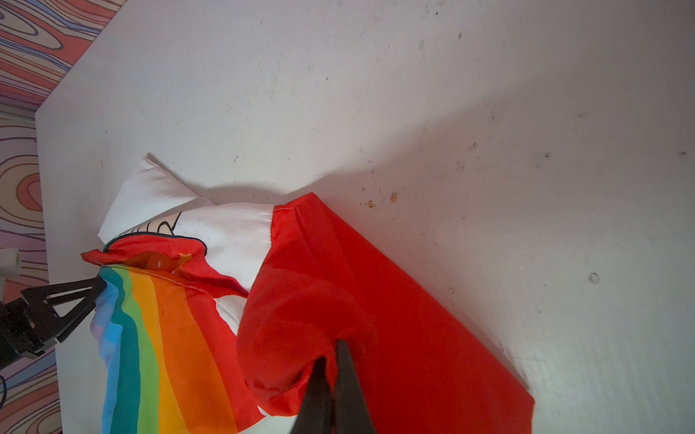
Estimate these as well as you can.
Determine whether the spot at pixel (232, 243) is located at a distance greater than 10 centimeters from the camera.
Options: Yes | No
Yes
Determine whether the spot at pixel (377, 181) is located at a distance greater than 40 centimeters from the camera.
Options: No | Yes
No
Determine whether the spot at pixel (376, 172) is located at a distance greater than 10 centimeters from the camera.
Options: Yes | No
Yes
